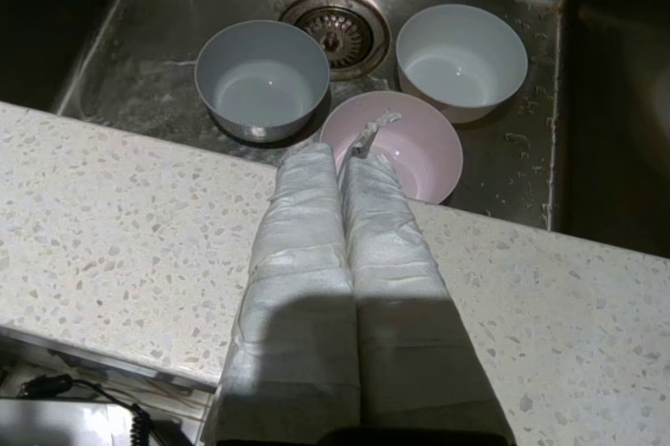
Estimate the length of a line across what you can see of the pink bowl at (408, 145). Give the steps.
Real size ~ 12.8 cm
Opposite edges: (330, 114), (462, 167)
Size in pixels = sqrt((462 - 330)**2 + (167 - 114)**2) = 142 px
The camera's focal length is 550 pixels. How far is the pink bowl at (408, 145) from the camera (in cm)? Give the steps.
Distance from the camera = focal length * real size / size in pixels = 550 * 12.8 / 142 = 49.6 cm
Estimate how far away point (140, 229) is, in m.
0.237
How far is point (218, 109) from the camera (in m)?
0.528
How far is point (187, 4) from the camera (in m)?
0.595
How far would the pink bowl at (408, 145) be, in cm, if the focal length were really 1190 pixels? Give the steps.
Distance from the camera = focal length * real size / size in pixels = 1190 * 12.8 / 142 = 107.3 cm
